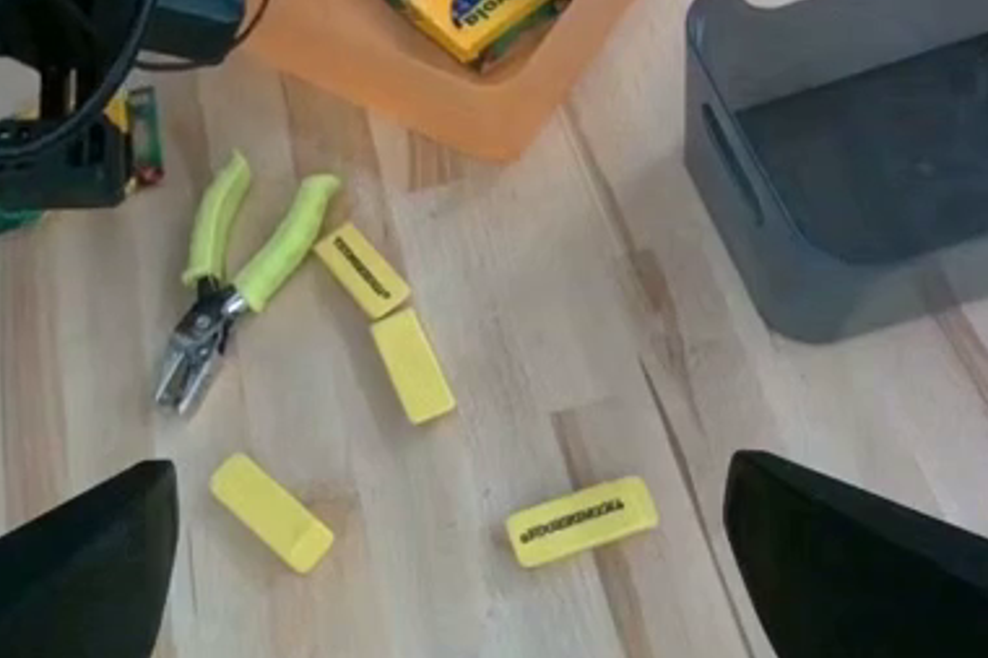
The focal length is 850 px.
How far does the yellow block at (607, 511) sit from the gripper fingertips in inches? No need to be exact. Answer in a sentence. -> The yellow block at (607, 511) is 9 inches away.
